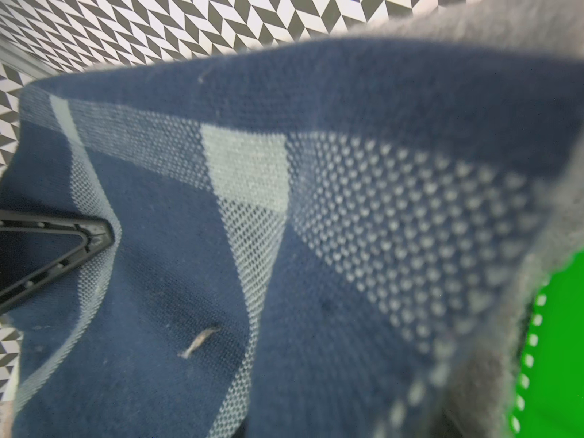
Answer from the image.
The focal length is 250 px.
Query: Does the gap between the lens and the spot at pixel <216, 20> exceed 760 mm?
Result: No.
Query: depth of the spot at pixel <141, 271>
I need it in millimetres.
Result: 145 mm.
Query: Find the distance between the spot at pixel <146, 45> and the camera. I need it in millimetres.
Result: 403 mm.
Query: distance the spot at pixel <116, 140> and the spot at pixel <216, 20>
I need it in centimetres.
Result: 28.0 cm.
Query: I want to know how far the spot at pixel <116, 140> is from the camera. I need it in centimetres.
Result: 12.1 cm.
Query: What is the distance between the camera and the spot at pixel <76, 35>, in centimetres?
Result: 44.0 cm.
